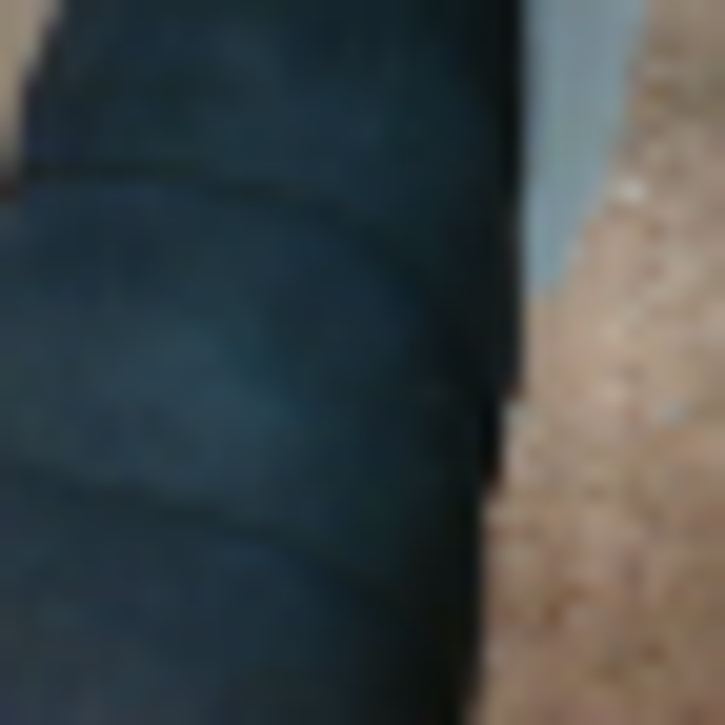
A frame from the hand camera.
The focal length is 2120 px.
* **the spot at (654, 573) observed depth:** 26.3 centimeters.
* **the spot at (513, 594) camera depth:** 26.6 centimeters.
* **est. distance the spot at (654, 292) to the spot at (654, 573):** 4.0 centimeters.
